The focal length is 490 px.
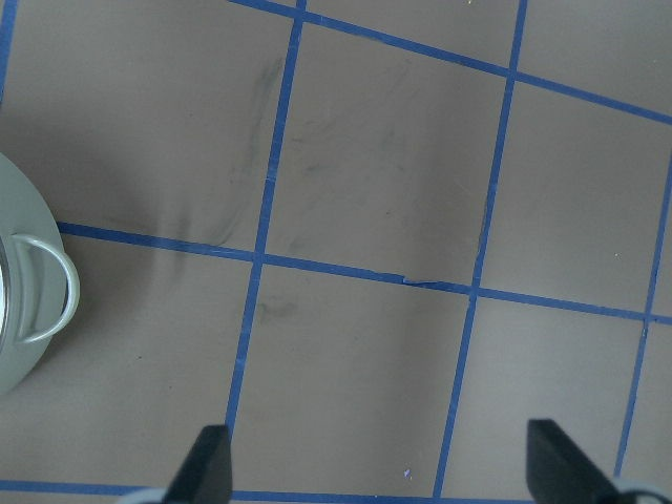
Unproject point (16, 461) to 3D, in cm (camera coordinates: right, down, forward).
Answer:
(-29.2, 19.1, 43.1)

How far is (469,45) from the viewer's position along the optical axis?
1.671ft

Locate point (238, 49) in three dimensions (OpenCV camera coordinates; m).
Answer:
(-0.097, -0.187, 0.454)

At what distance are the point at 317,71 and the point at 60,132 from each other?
0.784ft

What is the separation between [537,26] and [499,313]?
316 mm

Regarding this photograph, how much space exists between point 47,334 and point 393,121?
35.6cm

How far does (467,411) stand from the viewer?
1.763ft

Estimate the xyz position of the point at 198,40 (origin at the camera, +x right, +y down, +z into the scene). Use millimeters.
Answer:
(-132, -192, 445)

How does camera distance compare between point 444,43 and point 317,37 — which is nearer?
point 317,37

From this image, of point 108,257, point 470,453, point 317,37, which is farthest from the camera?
point 470,453

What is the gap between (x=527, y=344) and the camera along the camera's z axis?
1.805 feet

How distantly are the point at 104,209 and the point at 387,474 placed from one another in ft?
1.28

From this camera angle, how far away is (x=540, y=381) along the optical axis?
1.829ft

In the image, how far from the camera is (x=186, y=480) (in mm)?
113

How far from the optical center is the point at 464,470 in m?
0.54

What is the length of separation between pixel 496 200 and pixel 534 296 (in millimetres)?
120

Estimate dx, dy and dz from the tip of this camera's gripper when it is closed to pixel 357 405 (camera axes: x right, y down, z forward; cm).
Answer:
(0.5, 10.3, 34.6)

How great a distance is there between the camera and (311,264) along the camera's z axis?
48.4 centimetres

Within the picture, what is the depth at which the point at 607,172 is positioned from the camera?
56.0cm

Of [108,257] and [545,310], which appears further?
[545,310]

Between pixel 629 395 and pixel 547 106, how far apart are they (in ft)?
1.19

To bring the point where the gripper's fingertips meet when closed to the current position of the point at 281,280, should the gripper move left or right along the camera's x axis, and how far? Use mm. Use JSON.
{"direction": "left", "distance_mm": 70}

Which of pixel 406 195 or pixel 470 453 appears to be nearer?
pixel 406 195

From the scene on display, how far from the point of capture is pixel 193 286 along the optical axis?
0.46 m

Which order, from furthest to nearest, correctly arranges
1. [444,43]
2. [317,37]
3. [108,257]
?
[444,43] → [317,37] → [108,257]

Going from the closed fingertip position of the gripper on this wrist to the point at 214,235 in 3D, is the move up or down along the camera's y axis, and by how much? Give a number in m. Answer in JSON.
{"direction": "up", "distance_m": 0.073}

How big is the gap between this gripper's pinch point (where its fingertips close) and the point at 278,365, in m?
0.34
